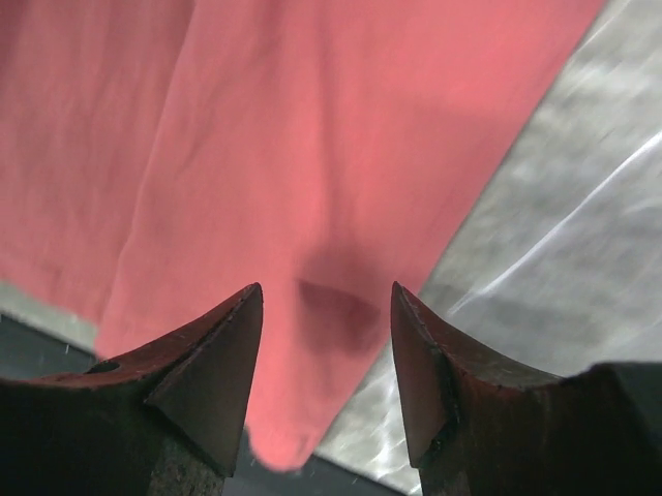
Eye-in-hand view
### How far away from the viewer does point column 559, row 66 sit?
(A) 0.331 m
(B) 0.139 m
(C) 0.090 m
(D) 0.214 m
(B) 0.139 m

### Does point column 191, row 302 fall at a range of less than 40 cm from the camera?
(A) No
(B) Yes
(B) Yes

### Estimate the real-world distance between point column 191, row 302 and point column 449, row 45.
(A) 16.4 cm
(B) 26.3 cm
(A) 16.4 cm

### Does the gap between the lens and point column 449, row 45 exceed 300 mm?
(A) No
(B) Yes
(A) No

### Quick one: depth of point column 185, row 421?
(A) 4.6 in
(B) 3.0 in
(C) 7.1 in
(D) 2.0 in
(B) 3.0 in

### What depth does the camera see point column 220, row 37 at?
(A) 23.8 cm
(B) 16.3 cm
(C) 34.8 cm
(B) 16.3 cm

